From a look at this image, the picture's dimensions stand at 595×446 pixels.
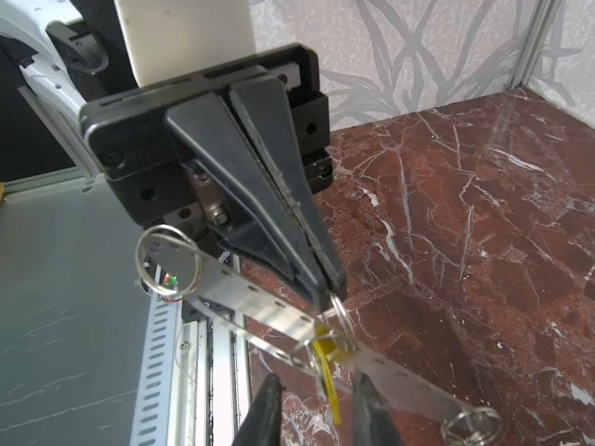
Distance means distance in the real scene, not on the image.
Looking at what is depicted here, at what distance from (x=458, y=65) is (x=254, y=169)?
783 mm

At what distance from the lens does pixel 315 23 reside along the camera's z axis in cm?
57.6

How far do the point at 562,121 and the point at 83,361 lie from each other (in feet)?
2.97

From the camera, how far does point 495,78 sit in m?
0.72

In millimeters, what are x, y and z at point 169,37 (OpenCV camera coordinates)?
(-47, -65, 113)

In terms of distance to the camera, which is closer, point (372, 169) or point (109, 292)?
point (109, 292)

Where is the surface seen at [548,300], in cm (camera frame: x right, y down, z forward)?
(31.6, 9.0, 36.3)

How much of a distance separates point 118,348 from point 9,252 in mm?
321

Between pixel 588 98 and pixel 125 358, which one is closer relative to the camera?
pixel 125 358

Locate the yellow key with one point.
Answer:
[325,364]

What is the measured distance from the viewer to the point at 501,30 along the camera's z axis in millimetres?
643

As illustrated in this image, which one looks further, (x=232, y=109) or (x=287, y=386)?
(x=287, y=386)

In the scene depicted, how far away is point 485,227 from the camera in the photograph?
17.50 inches

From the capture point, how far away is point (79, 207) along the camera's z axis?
60.6 centimetres

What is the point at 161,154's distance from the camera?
11.8 centimetres

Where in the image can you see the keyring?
(249,302)

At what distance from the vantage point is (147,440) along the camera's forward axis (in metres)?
0.34

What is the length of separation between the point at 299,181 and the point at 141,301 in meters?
0.43

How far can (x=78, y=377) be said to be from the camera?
1.279 feet
